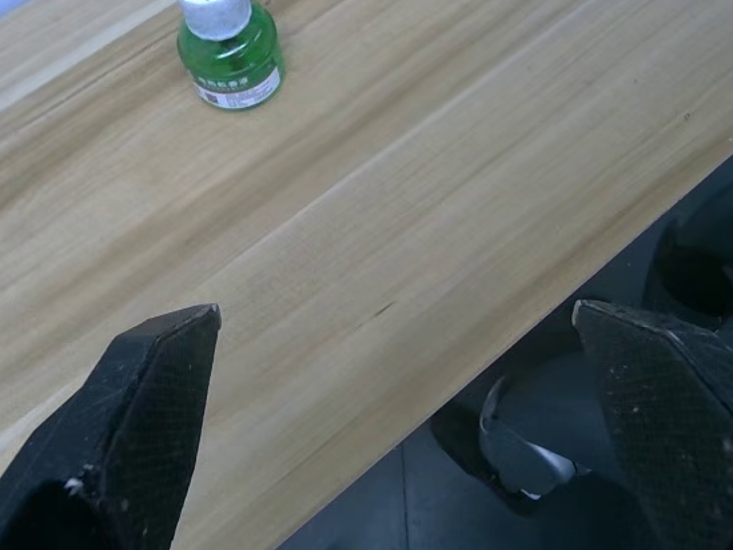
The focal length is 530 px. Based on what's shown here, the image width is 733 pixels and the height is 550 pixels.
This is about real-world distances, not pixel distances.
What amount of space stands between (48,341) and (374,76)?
0.182m

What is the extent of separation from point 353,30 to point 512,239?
12.7 centimetres

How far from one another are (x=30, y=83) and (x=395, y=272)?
201 millimetres

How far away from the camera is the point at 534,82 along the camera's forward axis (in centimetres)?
24.3

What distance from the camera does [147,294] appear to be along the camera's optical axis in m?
0.214

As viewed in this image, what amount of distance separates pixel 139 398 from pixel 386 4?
246 mm

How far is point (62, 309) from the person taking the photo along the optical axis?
0.215 metres

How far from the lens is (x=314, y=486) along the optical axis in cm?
19.6

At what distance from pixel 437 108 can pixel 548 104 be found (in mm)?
50

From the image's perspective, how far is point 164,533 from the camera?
0.070 meters

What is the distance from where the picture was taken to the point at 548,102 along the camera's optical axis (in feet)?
0.785

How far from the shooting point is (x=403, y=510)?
84.9 centimetres

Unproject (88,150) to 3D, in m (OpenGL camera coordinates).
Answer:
(-0.126, 0.057, -0.235)

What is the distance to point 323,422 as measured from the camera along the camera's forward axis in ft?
0.660

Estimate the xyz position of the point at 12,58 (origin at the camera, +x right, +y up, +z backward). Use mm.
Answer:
(-177, 108, -257)

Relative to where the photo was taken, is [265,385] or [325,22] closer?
[265,385]

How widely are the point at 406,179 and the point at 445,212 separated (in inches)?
0.88

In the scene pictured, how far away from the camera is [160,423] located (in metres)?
0.070

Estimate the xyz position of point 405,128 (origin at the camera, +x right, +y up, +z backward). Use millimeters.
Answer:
(17, 65, -236)
